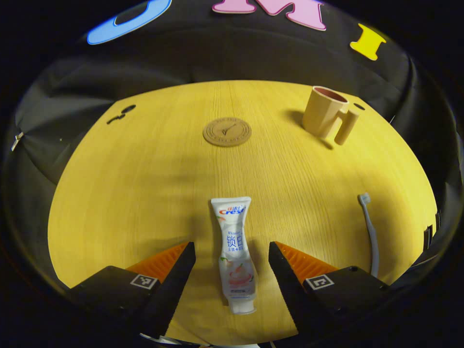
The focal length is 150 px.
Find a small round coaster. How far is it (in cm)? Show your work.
Location: (227, 129)
Edges: (203, 131), (251, 131)
Span in pixels = 251 - 203 = 48 px
True span ~ 9.1 cm
Depth = focal length * true span / span in pixels = 150 * 9.1 / 48 = 28.4 cm
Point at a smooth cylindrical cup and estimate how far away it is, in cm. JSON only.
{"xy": [328, 104], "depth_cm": 19.6}
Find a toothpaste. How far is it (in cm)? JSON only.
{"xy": [239, 281], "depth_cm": 12.2}
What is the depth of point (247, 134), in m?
0.276
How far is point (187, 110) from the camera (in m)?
0.334
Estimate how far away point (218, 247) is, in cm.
16.3
